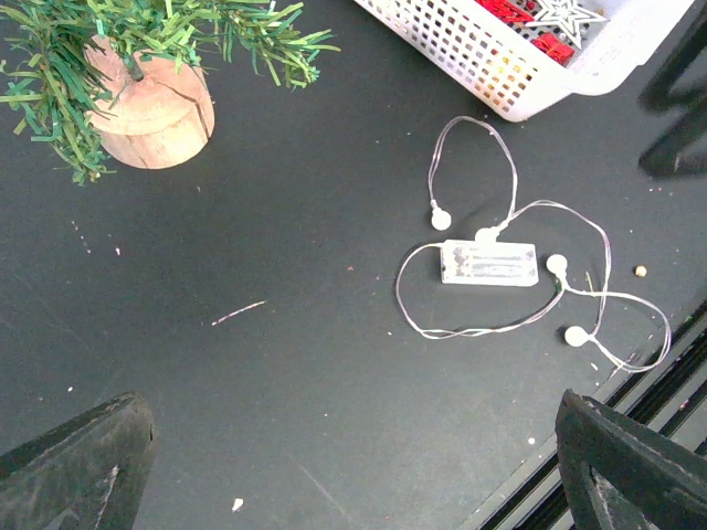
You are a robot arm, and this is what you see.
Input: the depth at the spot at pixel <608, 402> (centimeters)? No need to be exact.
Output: 35 centimeters
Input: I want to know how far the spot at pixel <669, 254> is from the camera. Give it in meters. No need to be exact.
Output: 0.39 meters
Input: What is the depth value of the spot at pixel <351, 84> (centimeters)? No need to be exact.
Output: 39 centimeters
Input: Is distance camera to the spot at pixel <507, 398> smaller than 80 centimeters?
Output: yes
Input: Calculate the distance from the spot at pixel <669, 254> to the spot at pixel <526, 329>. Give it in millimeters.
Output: 162 millimeters
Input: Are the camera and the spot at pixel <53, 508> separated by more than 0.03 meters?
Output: yes
